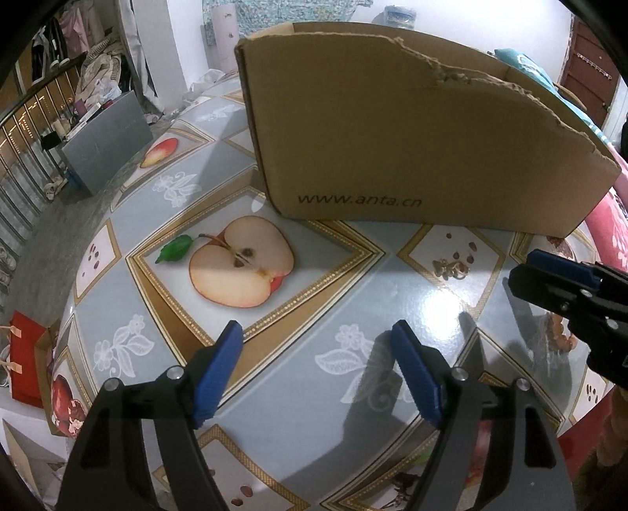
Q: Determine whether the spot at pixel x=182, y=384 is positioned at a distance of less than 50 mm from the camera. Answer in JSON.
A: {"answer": false}
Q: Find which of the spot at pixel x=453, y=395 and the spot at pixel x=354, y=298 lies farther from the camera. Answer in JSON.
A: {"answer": "spot at pixel x=354, y=298"}
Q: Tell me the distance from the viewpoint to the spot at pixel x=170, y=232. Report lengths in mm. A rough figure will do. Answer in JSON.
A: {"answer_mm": 158}
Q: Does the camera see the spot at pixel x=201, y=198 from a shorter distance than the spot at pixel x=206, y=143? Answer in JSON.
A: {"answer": true}
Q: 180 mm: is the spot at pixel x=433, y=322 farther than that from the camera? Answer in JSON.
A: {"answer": false}
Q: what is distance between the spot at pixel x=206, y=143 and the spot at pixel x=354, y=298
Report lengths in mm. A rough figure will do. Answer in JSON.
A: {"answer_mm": 218}
